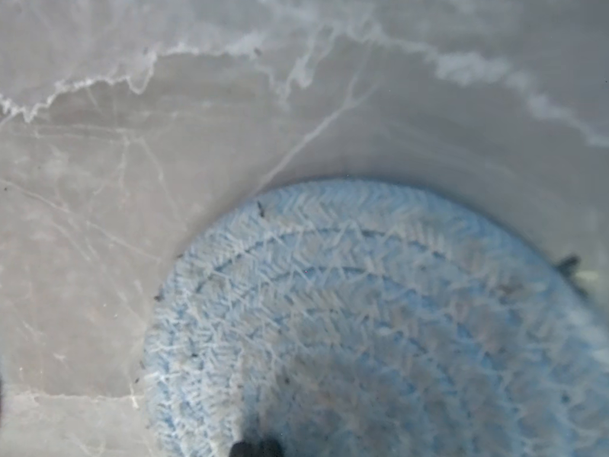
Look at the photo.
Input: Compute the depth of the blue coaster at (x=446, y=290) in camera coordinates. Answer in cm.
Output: 8 centimetres
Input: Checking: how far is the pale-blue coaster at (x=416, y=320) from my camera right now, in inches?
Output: 3 inches
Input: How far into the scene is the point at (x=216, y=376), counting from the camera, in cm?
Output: 9 centimetres
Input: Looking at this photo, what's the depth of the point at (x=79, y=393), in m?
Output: 0.11 metres
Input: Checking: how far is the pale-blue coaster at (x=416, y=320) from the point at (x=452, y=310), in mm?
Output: 7 millimetres
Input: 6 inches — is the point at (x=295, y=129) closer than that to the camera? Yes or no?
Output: Yes
